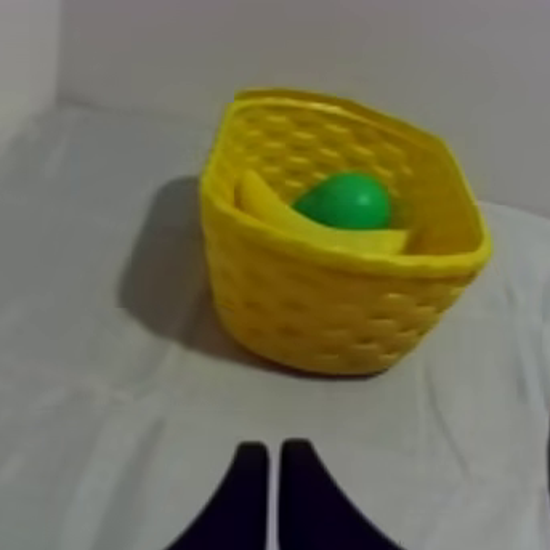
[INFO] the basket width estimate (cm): 17.3
